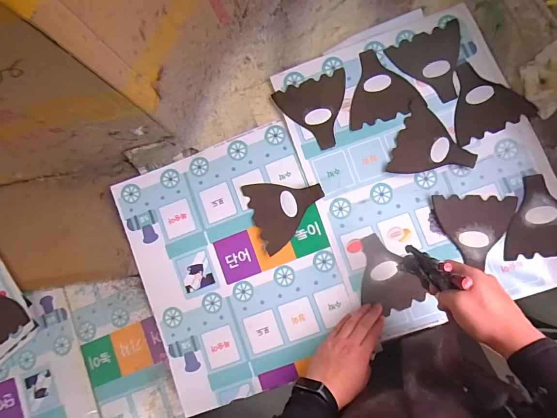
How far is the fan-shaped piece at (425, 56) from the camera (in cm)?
60.3
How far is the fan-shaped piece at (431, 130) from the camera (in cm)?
58.6
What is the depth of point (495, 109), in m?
0.584
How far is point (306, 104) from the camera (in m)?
0.614
